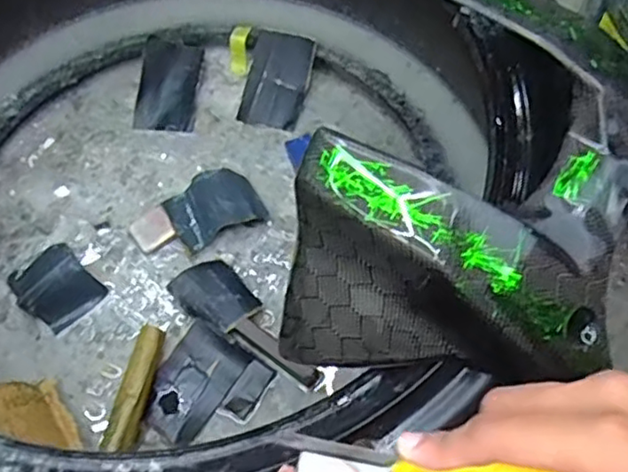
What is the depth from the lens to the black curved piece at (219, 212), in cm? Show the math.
Edge pixels: (176, 234), (257, 192)
True size across the view ≈ 9.9 cm
Apparent size = √((257 − 176)² + (234 − 192)²) = 91 px
Focal length ≈ 650 px
Depth = focal length × true size ÷ apparent size = 650 × 9.9 ÷ 91 = 70.7 cm
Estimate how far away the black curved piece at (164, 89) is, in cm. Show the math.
Edge pixels: (175, 41), (161, 130)
True size across the view ≈ 10.8 cm
Apparent size = √((175 − 161)² + (130 − 41)²) = 90 px
Depth = focal length × true size ÷ apparent size = 650 × 10.8 ÷ 90 = 78.0 cm
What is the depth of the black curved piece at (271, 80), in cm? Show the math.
Edge pixels: (289, 34), (267, 125)
True size across the view ≈ 11.2 cm
Apparent size = √((289 − 267)² + (125 − 34)²) = 94 px
Depth = focal length × true size ÷ apparent size = 650 × 11.2 ÷ 94 = 77.4 cm
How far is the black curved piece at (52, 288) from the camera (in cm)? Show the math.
Edge pixels: (31, 262), (82, 316)
True size across the view ≈ 7.5 cm
Apparent size = √((82 − 31)² + (316 − 262)²) = 74 px
Depth = focal length × true size ÷ apparent size = 650 × 7.5 ÷ 74 = 65.9 cm
